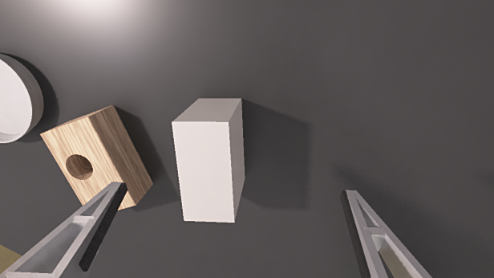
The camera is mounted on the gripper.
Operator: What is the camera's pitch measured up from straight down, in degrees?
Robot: 23
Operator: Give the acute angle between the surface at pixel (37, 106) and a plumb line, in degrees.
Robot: 12
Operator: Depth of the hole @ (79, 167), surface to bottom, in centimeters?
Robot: 2.0
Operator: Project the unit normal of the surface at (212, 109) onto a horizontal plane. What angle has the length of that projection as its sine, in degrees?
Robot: 90
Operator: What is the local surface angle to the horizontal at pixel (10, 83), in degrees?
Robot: 0
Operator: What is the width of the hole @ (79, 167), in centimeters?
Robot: 2.3
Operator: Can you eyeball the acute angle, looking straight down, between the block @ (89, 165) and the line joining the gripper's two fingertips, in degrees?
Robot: 69
